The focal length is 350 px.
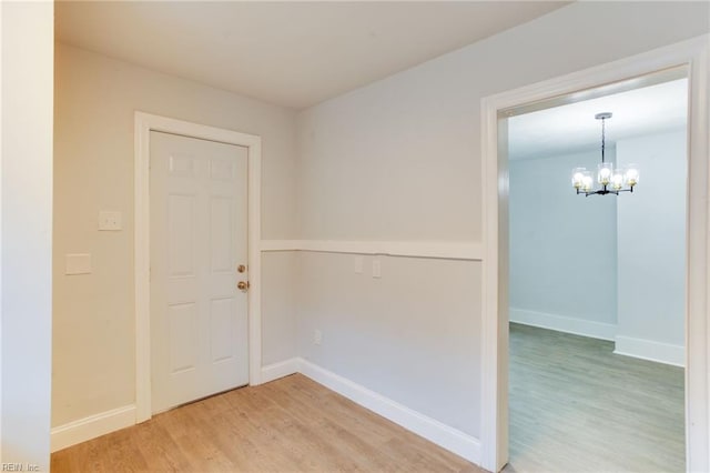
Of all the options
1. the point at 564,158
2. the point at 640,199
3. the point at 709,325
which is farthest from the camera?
the point at 564,158

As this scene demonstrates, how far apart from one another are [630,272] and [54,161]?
18.2 ft

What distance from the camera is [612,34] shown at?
1593 millimetres

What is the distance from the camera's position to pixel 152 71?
97.7 inches

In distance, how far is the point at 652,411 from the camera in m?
2.65

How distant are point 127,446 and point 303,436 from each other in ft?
3.57

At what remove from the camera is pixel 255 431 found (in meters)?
2.35

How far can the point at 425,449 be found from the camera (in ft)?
7.10

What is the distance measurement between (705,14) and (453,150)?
3.82 ft

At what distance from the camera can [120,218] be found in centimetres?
235

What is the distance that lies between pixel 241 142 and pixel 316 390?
221 cm

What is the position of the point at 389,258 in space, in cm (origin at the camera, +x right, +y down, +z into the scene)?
(26, 16, 256)

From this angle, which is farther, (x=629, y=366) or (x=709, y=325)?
(x=629, y=366)

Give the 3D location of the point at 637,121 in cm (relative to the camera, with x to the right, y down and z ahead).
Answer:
(283, -115, 347)

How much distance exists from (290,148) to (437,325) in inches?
83.7

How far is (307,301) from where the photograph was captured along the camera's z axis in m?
3.27

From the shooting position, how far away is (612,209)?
180 inches

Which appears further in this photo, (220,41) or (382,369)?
(382,369)

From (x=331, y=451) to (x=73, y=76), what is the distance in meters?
2.83

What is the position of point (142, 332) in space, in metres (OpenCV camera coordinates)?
(-1.50, 0.68, 2.45)

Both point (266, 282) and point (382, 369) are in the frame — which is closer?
point (382, 369)

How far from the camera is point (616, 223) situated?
14.9 ft

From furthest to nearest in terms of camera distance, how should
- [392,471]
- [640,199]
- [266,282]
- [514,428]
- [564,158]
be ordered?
[564,158] > [640,199] > [266,282] > [514,428] > [392,471]
